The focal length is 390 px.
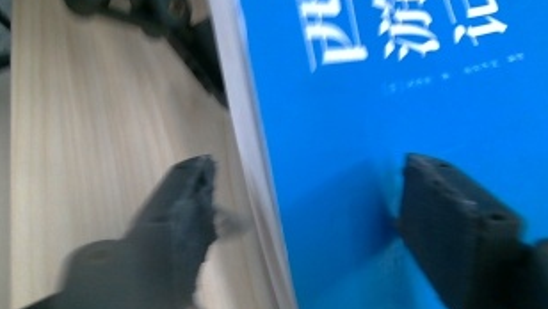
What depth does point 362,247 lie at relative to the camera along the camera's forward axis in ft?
0.362

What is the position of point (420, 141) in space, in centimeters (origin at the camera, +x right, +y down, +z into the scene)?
(5.1, -0.5, 13.6)

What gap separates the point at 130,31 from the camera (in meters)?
0.178

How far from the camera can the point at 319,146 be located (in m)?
0.119

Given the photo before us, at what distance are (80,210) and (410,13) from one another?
0.491ft

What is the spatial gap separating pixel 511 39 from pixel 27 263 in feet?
0.701

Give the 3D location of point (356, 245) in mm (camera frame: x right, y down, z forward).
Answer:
(24, 26, 110)

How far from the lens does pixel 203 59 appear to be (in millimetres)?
129

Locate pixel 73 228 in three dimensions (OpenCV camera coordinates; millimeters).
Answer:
(-75, 28, 143)

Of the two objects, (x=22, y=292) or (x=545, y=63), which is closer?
(x=22, y=292)

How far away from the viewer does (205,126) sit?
16.2 centimetres

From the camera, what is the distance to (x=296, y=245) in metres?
0.104

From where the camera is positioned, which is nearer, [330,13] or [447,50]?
[330,13]

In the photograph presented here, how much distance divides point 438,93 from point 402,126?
2.6 centimetres

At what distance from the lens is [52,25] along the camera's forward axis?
0.577 ft

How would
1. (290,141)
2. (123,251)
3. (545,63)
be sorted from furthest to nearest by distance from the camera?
(545,63) → (290,141) → (123,251)

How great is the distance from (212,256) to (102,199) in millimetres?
48

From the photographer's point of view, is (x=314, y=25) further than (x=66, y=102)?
No

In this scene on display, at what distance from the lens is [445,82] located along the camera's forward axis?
0.150 metres

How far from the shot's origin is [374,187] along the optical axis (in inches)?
4.74

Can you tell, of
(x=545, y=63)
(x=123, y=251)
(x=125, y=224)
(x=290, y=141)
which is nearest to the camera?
(x=123, y=251)

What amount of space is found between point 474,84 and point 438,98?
2.2 centimetres

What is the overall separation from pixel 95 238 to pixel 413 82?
0.132 meters
